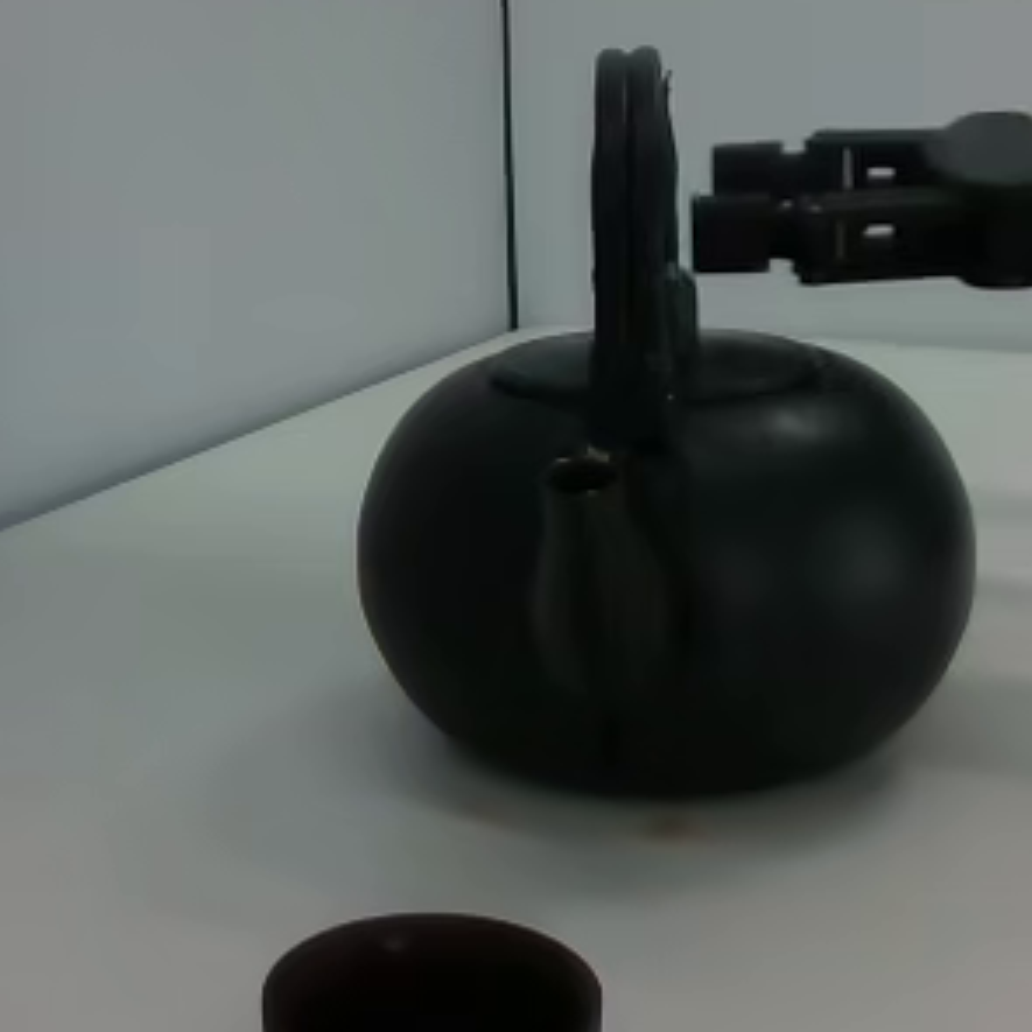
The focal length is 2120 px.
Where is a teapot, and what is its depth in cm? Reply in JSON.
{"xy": [666, 554], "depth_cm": 41.9}
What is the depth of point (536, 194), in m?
0.968
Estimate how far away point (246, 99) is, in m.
0.806
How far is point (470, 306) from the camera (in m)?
0.960
